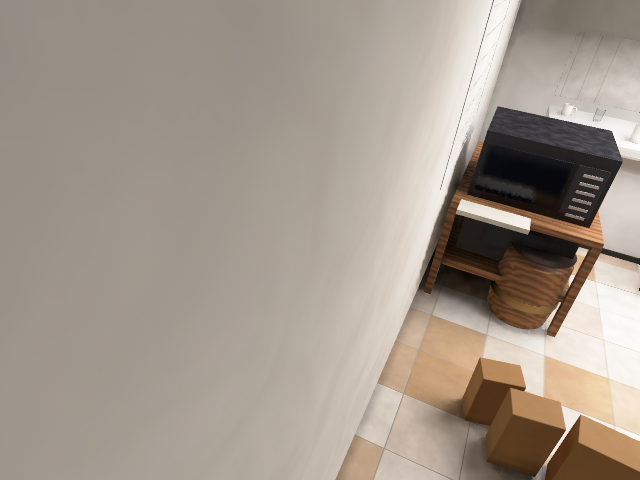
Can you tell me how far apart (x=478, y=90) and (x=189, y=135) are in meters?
2.693

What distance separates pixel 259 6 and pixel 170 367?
295 millimetres

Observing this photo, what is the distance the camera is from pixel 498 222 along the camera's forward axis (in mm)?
2540

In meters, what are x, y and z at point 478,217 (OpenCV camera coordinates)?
(0.895, -0.127, 2.574)

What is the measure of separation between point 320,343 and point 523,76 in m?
4.410

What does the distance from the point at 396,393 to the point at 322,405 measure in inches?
55.50

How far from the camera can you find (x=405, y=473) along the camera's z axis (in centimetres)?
204.1

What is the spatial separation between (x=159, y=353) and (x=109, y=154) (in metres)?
0.175

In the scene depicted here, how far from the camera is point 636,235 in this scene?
3.679m

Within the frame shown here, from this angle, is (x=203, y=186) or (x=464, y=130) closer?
(x=203, y=186)

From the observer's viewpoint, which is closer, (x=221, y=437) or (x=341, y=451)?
(x=221, y=437)

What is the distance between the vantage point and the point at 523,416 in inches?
75.94

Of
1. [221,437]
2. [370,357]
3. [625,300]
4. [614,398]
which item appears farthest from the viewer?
[625,300]

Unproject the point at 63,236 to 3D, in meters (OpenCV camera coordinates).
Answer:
(-0.134, -0.002, 0.239)

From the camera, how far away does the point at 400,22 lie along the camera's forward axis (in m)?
0.701

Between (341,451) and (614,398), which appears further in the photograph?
(614,398)

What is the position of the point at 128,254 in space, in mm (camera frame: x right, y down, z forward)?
(-122, 9, 290)

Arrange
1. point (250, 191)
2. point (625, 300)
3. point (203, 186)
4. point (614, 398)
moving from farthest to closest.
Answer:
point (625, 300) > point (614, 398) > point (250, 191) > point (203, 186)

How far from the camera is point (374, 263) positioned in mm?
1172

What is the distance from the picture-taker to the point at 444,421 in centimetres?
229.1

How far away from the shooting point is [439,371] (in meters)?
2.563

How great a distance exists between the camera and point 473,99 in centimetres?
251.1

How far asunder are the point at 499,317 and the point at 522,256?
0.479 m
